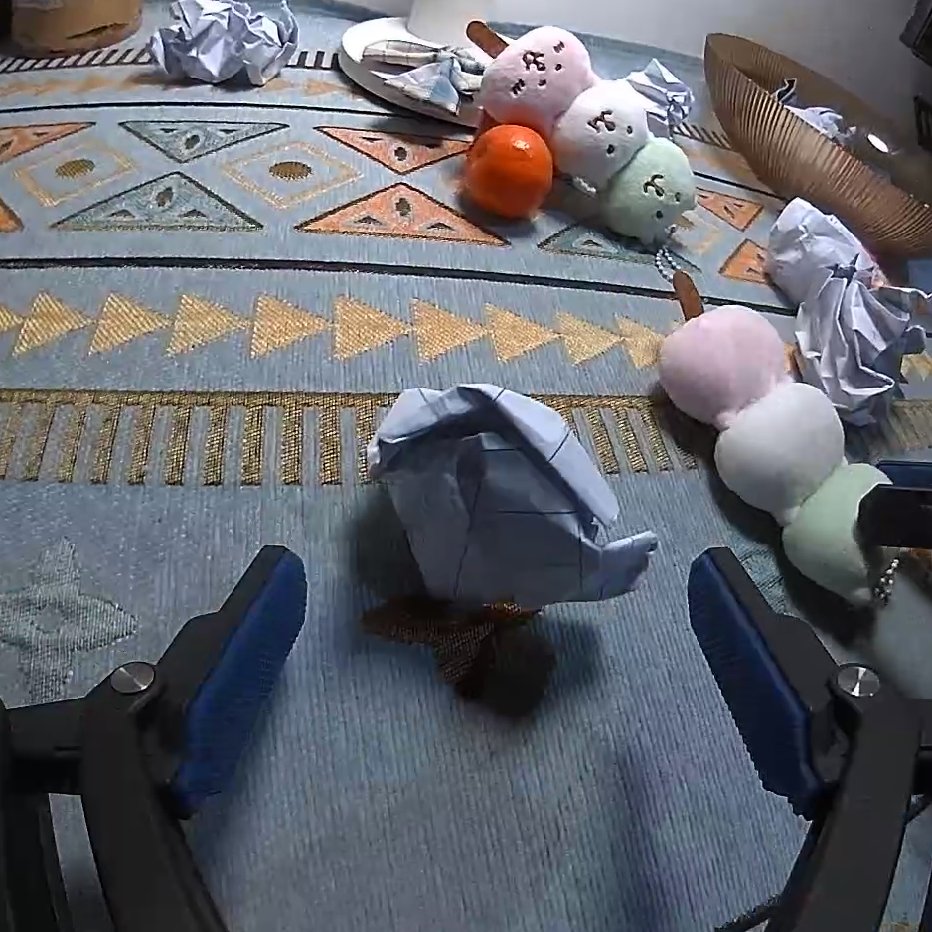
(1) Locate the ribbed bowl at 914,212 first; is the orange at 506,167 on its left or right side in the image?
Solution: left
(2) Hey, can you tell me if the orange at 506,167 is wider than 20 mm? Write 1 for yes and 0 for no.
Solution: 1
